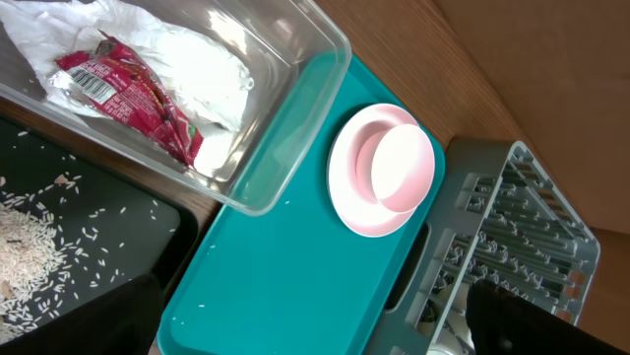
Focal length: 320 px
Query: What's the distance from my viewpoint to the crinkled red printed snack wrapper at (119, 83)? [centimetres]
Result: 24.7 centimetres
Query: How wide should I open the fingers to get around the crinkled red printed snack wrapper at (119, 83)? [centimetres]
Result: 4.8 centimetres
